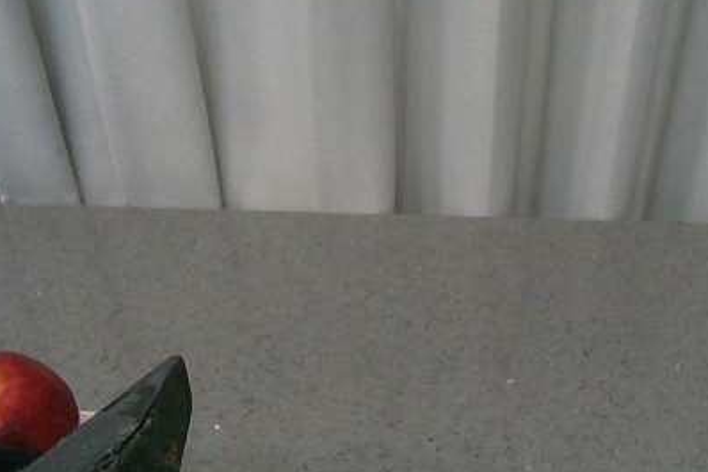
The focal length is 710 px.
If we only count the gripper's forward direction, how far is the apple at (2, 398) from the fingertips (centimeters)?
16.3 cm
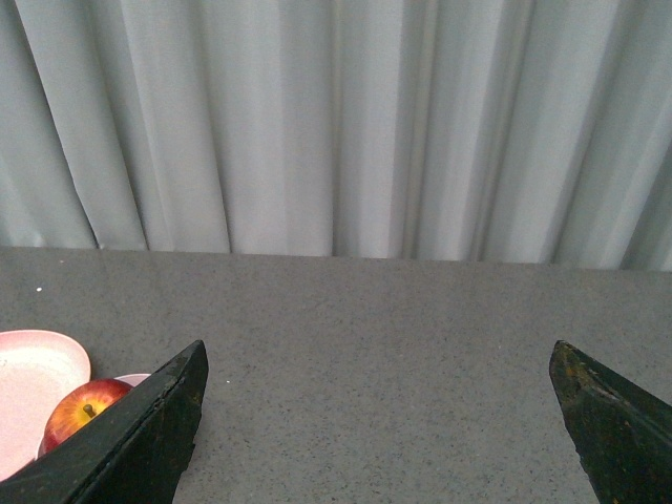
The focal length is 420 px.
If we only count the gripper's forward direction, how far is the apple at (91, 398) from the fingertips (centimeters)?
15.4 cm
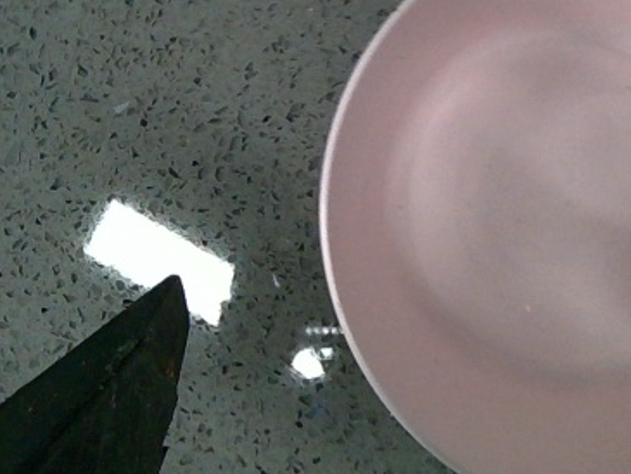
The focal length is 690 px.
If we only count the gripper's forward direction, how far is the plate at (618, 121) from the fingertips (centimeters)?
7.4 cm
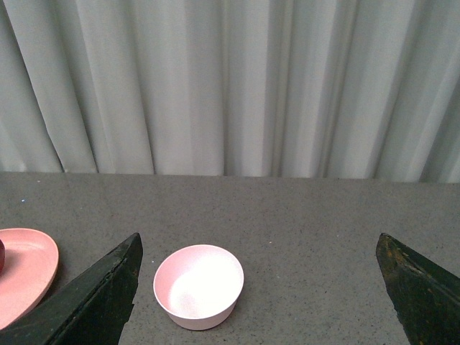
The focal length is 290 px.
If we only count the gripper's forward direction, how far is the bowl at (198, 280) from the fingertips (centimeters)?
21.2 cm
